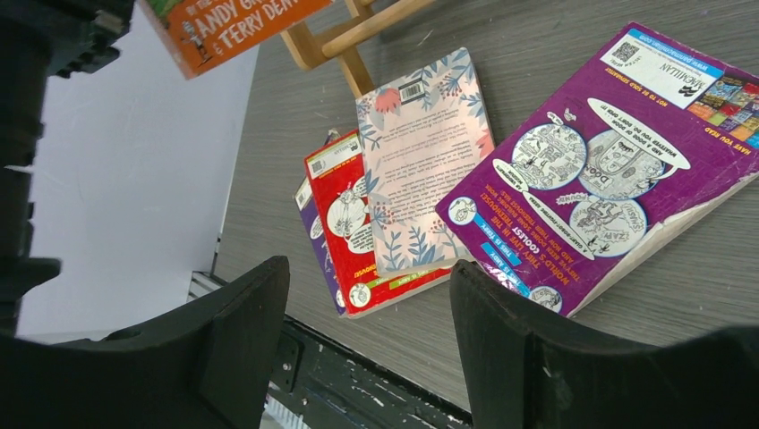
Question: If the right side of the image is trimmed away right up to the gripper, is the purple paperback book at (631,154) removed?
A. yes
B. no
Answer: A

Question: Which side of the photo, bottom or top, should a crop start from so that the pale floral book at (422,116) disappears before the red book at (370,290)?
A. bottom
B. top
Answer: B

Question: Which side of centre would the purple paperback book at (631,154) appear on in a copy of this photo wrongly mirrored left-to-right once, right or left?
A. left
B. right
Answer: A

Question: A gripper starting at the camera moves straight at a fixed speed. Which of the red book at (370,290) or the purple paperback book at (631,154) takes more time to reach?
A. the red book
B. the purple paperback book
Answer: A

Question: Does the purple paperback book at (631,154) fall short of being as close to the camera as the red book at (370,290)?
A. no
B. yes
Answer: A

